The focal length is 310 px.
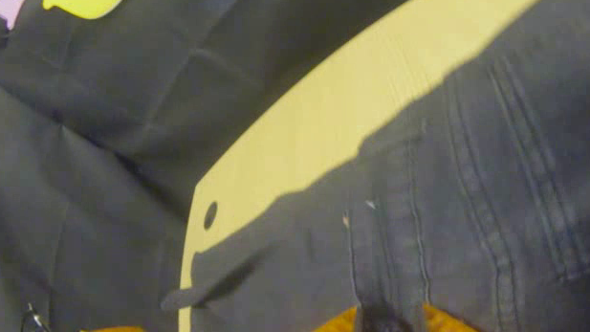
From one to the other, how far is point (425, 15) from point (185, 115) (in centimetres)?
62.4

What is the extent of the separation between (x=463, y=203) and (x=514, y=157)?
0.108 feet

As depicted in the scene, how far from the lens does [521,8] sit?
0.186 metres

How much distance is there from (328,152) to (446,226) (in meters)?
0.196

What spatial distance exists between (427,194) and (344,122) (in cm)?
18.5

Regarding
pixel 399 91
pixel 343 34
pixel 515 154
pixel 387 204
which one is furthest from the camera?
pixel 343 34

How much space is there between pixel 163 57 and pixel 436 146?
26.66 inches

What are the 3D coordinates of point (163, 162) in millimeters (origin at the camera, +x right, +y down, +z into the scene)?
(-415, -19, 892)

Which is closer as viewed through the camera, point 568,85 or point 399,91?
point 568,85

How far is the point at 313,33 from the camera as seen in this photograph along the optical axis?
21.54 inches

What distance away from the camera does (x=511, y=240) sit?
0.090 m

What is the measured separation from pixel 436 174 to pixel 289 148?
26.2 cm

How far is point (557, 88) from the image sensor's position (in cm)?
9.1

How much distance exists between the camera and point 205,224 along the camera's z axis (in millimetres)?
539

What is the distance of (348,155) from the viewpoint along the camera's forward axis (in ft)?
0.914

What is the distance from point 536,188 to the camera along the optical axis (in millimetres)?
86

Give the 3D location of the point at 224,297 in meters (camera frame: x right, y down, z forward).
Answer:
(-0.087, 0.156, 0.304)

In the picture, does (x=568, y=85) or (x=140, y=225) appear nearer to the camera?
(x=568, y=85)

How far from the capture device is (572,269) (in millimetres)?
63

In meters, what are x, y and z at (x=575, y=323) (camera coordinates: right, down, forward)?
(0.083, 0.057, 0.053)

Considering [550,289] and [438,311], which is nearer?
[550,289]

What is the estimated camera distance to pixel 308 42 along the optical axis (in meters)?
0.565

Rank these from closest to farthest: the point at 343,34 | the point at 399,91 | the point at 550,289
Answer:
the point at 550,289 → the point at 399,91 → the point at 343,34
